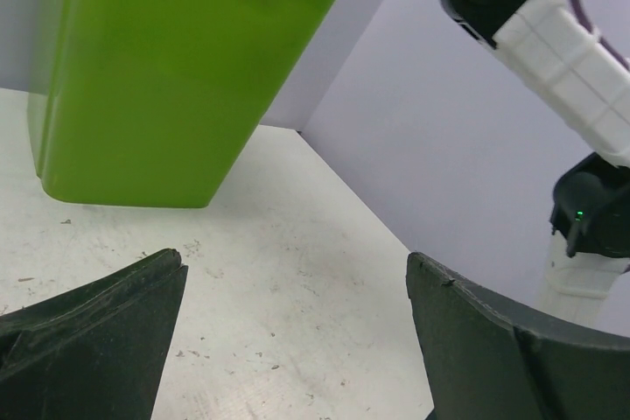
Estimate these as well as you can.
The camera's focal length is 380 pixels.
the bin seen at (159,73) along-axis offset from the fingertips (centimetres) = 28
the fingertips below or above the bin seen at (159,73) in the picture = below
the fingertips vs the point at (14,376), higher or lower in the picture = higher
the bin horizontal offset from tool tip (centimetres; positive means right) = -15
